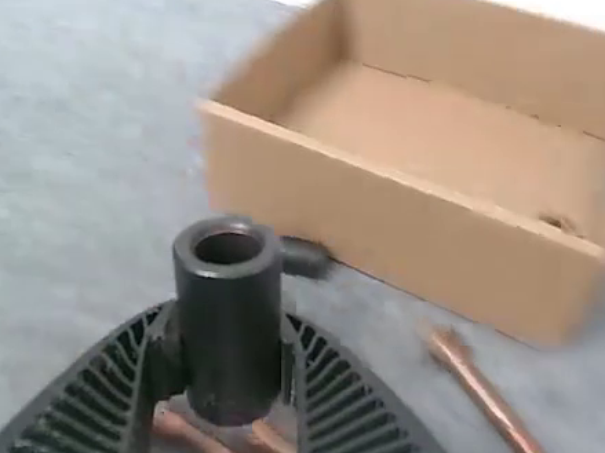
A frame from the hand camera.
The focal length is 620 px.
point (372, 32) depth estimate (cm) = 43.8
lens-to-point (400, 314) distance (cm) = 30.7
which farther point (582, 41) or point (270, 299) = point (582, 41)
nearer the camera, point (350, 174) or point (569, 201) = point (350, 174)
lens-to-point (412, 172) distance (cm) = 37.5
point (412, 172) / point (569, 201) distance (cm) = 9.0
